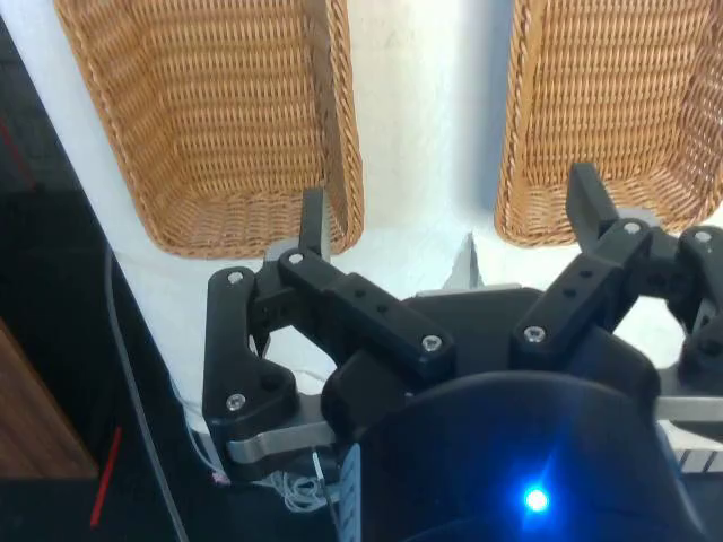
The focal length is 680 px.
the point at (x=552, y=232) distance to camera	618 millimetres
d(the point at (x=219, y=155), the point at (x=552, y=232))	309 millimetres
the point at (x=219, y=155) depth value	627 millimetres
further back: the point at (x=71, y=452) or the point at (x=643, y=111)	The point at (x=71, y=452)
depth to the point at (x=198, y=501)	1143 millimetres
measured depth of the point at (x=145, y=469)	1155 millimetres
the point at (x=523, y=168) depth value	624 millimetres
